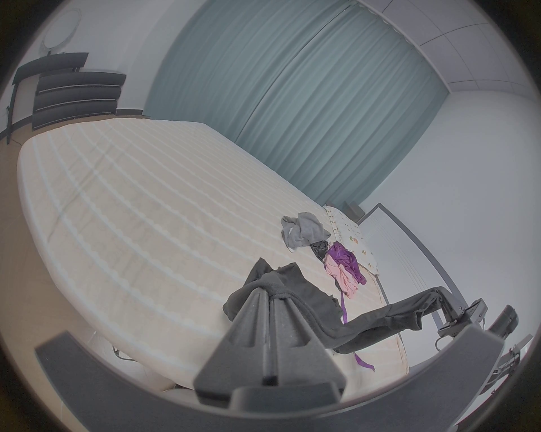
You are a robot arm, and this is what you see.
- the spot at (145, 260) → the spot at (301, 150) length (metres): 1.64
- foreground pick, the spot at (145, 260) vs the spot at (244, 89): spot at (145, 260)
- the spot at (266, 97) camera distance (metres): 1.29
